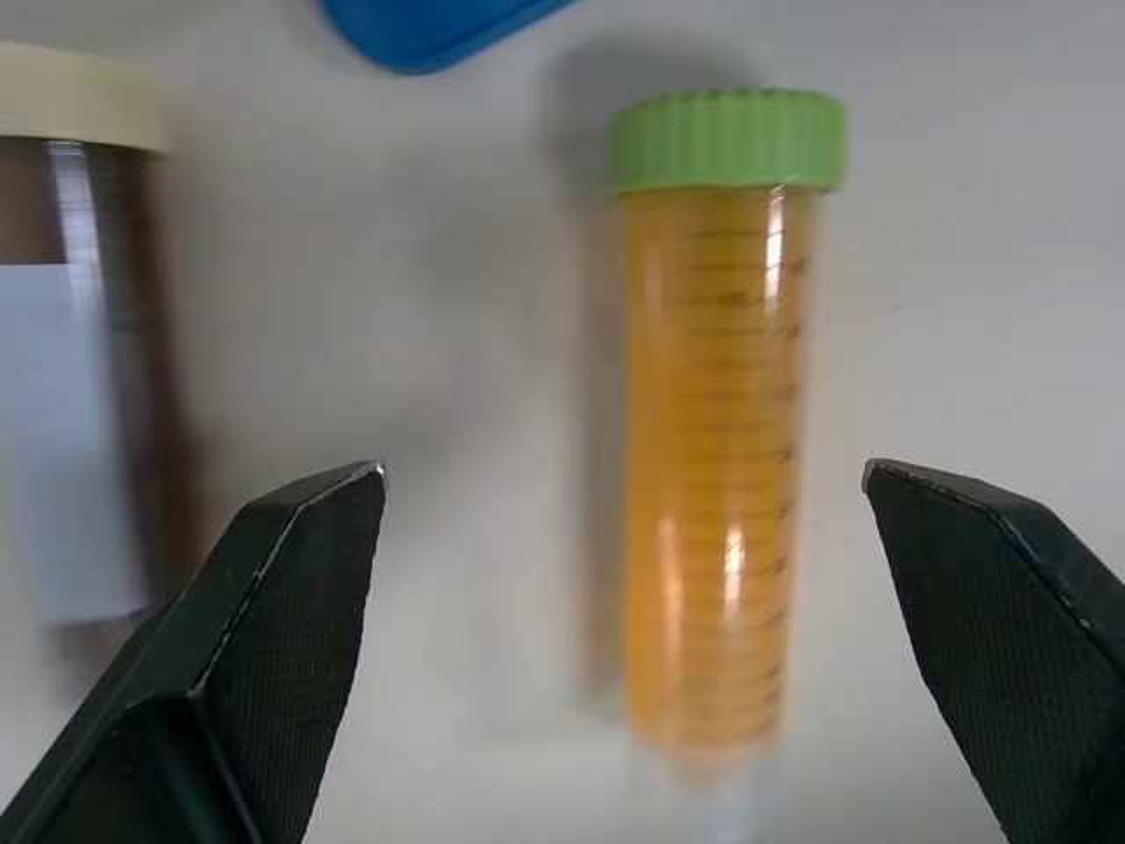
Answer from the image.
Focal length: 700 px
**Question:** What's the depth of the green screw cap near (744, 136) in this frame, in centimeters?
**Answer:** 10.4

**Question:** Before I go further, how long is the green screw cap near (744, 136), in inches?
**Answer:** 1.5

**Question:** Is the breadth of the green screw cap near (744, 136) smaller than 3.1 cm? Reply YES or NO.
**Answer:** YES

